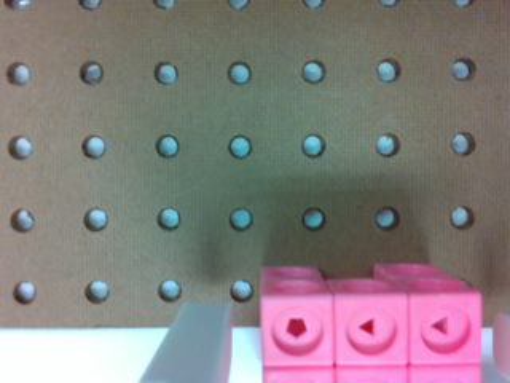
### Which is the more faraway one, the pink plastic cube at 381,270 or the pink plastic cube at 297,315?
the pink plastic cube at 381,270

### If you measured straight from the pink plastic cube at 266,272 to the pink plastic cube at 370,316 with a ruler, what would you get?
4.2cm

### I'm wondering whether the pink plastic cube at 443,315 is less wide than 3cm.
yes

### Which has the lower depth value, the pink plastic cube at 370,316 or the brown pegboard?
the pink plastic cube

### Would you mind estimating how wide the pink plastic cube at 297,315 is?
1.9cm

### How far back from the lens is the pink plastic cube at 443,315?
13.1cm

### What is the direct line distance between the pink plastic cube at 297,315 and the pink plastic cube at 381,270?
4.4cm

